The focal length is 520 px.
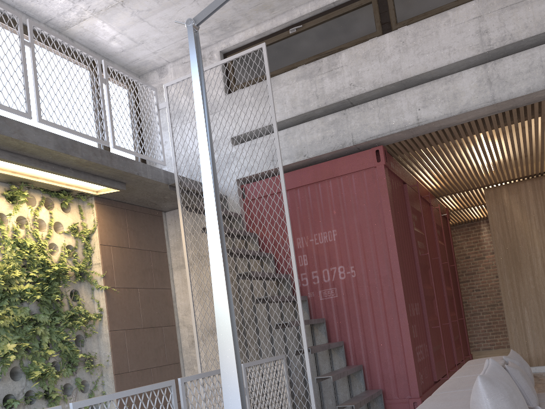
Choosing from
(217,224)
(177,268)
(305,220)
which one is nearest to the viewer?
(217,224)

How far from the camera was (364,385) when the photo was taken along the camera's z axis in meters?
5.69

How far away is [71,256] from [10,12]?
249 cm

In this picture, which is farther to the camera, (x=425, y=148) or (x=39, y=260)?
(x=425, y=148)

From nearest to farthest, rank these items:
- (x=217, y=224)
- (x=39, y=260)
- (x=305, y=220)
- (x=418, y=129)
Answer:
(x=217, y=224)
(x=39, y=260)
(x=418, y=129)
(x=305, y=220)

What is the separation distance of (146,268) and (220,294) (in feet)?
15.1

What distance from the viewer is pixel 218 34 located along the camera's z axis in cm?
720

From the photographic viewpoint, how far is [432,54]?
5981 mm

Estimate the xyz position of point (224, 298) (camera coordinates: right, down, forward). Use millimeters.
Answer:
(-214, 413, 2279)

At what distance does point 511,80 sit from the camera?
5.55 m

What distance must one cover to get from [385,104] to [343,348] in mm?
2805

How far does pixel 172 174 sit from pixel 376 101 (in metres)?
2.50

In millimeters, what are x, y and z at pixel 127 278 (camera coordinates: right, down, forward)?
(-1770, 899, 6312)

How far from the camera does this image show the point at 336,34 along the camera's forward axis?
6674 millimetres

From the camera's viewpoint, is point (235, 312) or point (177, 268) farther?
point (177, 268)

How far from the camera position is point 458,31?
5887 millimetres

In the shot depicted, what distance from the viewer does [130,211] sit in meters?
6.68

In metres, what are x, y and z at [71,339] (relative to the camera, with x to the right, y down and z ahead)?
(-2.12, 1.41, 5.35)

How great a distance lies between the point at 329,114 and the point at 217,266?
4.73m

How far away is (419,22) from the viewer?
241 inches

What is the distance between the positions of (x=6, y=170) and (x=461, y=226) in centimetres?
1080

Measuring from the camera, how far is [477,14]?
229 inches

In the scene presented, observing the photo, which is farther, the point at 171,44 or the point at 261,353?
the point at 171,44
